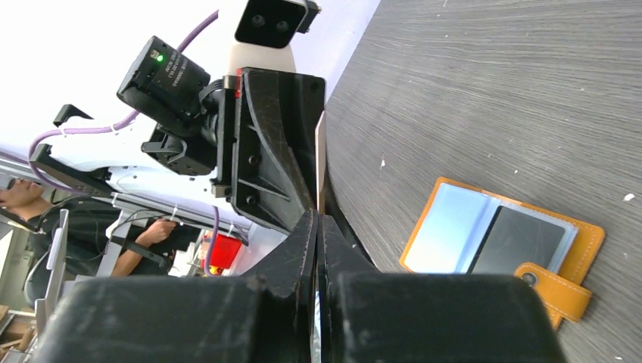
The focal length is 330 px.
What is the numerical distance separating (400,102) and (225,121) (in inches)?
12.29

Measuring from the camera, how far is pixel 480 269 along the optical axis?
0.263 m

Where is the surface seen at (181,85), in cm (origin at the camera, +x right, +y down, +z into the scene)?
(-11.5, -7.9, 26.3)

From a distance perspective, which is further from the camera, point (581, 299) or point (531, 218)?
point (531, 218)

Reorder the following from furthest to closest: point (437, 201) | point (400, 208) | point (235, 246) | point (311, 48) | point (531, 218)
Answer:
point (235, 246), point (311, 48), point (400, 208), point (437, 201), point (531, 218)

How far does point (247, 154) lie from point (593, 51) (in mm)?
283

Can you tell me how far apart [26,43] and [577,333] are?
0.883 meters

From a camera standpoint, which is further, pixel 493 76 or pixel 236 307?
pixel 493 76

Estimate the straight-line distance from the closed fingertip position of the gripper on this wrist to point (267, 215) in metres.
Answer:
0.086

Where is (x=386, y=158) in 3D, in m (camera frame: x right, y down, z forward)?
(0.088, -0.034, 0.454)

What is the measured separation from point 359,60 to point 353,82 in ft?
0.168

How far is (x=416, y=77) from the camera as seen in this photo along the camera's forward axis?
0.457 meters

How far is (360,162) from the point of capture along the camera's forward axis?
0.512m

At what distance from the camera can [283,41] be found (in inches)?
9.32

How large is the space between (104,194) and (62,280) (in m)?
0.238

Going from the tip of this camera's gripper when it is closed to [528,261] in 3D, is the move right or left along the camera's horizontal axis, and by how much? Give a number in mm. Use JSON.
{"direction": "right", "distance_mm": 151}

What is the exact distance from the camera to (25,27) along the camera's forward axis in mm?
588

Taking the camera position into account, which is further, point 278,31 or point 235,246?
point 235,246

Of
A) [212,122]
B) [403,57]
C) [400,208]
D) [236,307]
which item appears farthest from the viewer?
[403,57]

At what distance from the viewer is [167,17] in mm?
634

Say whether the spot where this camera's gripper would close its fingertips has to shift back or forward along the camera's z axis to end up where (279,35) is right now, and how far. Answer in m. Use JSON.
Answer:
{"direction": "forward", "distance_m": 0.081}

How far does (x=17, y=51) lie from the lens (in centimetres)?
60.1

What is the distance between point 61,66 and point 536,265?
817mm

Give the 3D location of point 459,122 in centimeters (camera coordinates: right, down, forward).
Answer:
(15.0, -6.7, 35.8)

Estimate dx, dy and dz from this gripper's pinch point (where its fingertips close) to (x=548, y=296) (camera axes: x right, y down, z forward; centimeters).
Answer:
(14.6, 5.5, 5.6)

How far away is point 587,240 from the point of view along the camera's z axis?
0.212 m

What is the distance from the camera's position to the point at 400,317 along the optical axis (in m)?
0.032
